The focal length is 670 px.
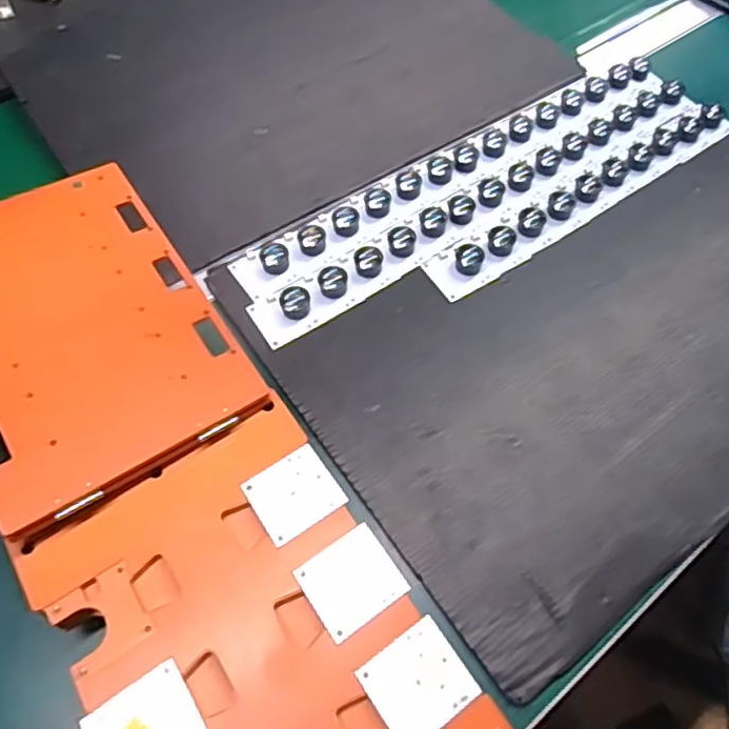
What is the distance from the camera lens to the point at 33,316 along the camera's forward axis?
17.03 inches

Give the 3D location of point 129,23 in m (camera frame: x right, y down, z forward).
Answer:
(-0.246, -0.357, 0.683)

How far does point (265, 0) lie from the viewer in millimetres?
713

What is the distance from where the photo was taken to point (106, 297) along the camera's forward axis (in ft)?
1.457

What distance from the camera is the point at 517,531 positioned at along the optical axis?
416 mm

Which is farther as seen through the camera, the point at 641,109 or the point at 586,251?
the point at 641,109

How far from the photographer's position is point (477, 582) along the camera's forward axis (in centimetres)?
40.1

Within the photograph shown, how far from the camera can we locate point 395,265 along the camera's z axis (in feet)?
1.700

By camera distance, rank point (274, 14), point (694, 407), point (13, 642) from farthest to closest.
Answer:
point (274, 14), point (694, 407), point (13, 642)

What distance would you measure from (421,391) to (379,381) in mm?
30

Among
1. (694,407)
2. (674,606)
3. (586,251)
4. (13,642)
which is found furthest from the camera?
(674,606)

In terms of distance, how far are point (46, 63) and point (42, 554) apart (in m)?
0.486

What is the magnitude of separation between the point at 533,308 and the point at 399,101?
0.270 meters

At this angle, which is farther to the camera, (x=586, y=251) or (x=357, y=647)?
(x=586, y=251)

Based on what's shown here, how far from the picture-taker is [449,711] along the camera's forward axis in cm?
34.2

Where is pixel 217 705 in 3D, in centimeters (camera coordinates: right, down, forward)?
(-7.2, 16.7, 34.7)

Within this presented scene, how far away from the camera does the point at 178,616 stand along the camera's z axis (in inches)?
14.46

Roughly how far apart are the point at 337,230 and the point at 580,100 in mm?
269

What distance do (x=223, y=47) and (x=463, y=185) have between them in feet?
1.037

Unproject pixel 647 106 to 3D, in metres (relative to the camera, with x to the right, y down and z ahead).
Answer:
(0.265, -0.241, 0.601)

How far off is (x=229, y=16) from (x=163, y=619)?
0.611 metres

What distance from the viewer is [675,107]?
614 mm

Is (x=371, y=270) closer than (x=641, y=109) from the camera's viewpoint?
Yes
